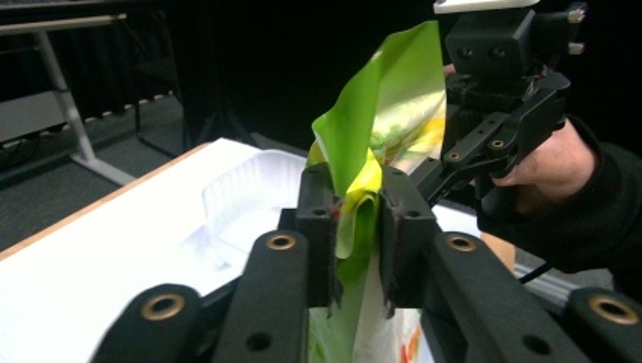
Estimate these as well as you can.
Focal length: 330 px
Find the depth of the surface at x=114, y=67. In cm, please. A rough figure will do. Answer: 219cm
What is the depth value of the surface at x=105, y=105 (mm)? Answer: 2228mm
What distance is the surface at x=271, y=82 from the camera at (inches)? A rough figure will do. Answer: 42in
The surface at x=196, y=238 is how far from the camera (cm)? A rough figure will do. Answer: 44cm
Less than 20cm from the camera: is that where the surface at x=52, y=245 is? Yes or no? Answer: no
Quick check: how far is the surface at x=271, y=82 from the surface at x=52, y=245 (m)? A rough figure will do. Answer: 0.80m
